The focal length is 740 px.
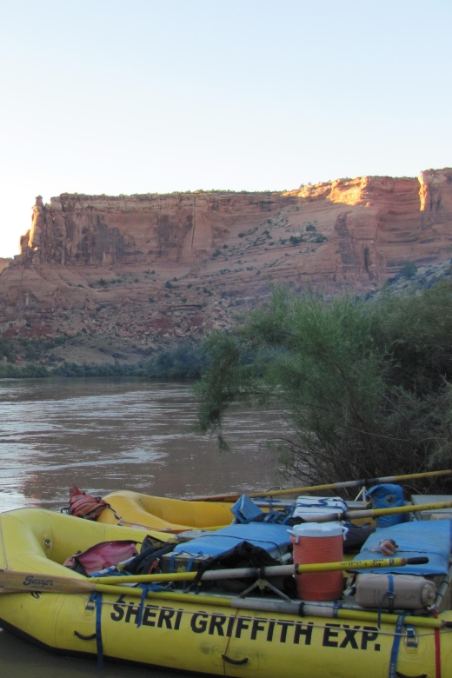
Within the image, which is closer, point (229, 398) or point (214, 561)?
point (214, 561)

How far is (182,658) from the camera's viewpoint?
4.78 metres

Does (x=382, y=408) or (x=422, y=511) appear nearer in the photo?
(x=422, y=511)

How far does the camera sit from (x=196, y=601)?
4.82 m

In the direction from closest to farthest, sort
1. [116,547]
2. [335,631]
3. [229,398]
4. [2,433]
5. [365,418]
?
[335,631], [116,547], [365,418], [229,398], [2,433]

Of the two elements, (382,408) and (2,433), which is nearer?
(382,408)

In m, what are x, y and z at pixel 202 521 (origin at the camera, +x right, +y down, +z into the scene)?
(-0.25, 1.98, 8.00)

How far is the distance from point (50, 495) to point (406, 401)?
231 inches

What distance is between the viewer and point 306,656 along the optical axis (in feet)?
14.6

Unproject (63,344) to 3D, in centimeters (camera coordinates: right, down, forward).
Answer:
(-1623, 56, 7331)

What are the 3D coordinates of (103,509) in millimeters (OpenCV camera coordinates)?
(-1224, 1711, 7379)

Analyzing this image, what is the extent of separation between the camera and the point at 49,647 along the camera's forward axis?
5203mm

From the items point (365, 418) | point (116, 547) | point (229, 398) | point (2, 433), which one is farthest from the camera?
point (2, 433)

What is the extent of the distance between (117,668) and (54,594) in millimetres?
673

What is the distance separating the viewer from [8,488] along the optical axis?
1237 centimetres

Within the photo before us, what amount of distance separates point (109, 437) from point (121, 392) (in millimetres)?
19670

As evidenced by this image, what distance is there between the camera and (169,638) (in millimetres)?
4781

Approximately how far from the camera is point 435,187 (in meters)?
79.8

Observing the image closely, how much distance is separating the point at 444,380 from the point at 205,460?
775cm

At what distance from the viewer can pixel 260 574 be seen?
4719mm

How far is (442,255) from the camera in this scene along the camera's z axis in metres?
74.4

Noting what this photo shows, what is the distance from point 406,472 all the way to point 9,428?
15.2 meters

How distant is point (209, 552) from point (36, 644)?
4.78 feet
